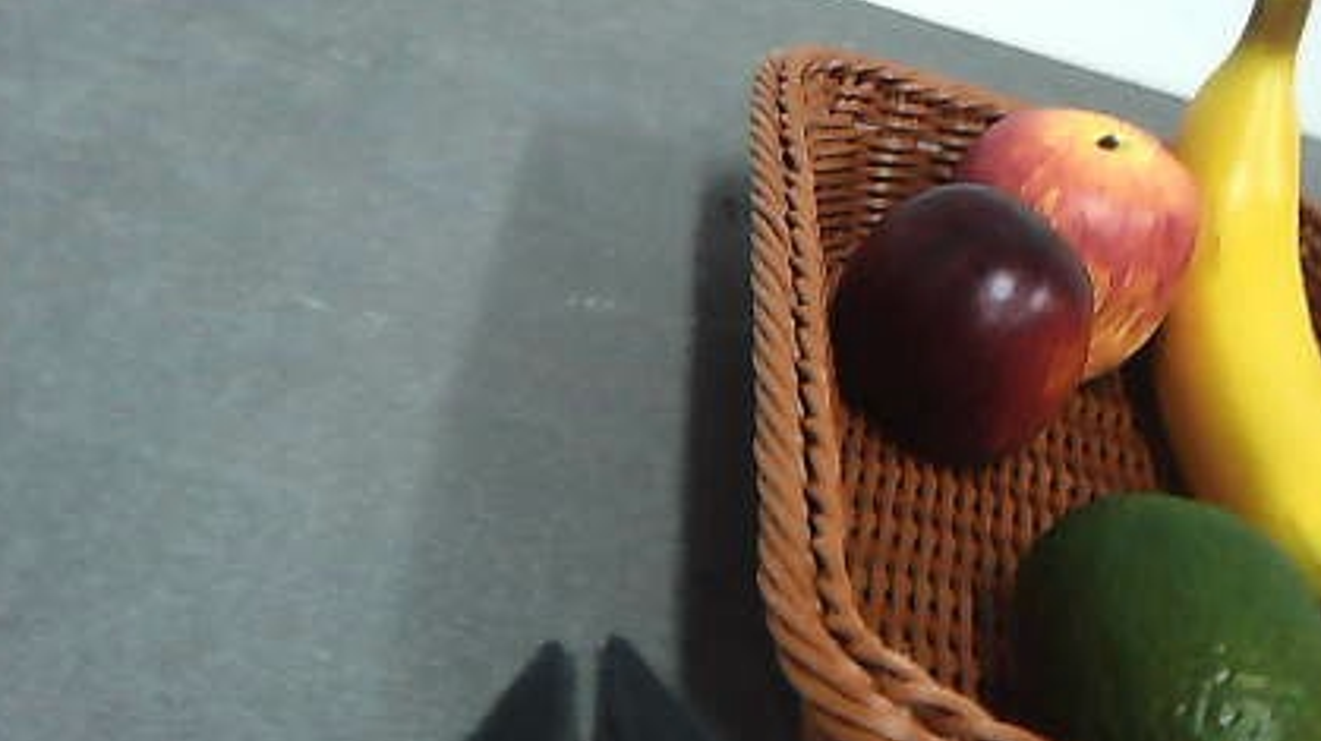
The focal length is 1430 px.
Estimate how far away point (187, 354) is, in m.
0.331
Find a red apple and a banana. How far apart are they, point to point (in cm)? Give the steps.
Red apple: at (1092, 171), depth ~ 38.1 cm
Banana: at (1262, 430), depth ~ 35.5 cm
Difference in the image plane ~ 7.5 cm
Depth difference = 38.1 - 35.5 = 2.6 cm
Distance = sqrt(difference in the image plane**2 + depth difference**2) = sqrt(7.5**2 + 2.6**2) = 7.9 cm
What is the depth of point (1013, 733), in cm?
21.2
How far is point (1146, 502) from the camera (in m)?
0.287
